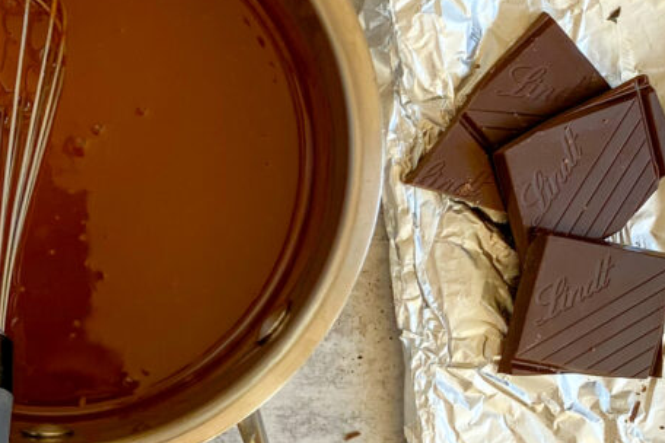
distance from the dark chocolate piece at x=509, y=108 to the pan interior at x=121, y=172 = 156 mm
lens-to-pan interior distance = 428 mm
